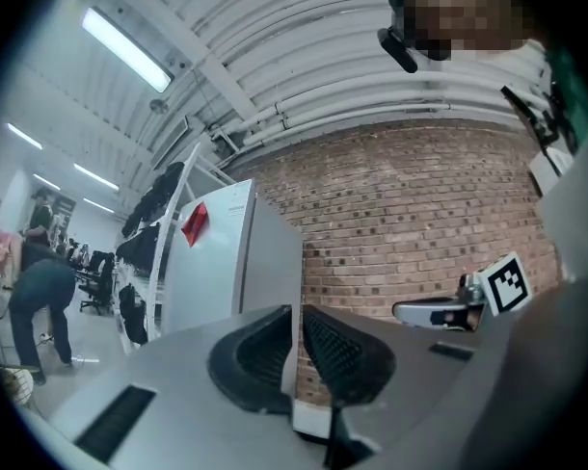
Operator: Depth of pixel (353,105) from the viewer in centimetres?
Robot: 90.5
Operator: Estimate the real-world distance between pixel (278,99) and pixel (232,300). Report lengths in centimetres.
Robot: 181.3
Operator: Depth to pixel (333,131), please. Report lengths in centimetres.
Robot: 122.2
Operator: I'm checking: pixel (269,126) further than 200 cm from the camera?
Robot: No
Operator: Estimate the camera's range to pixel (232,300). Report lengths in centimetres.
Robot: 36.6
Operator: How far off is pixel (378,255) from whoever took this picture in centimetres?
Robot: 77.8
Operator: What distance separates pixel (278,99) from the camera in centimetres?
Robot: 119.0
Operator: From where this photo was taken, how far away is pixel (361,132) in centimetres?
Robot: 107.8
